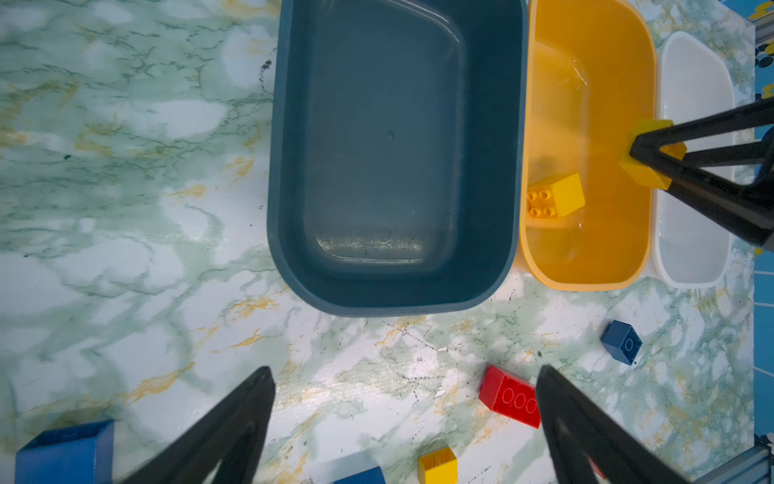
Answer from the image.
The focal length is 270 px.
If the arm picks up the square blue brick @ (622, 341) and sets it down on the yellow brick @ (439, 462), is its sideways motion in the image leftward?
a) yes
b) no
a)
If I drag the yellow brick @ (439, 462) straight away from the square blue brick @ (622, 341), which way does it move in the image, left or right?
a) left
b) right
a)
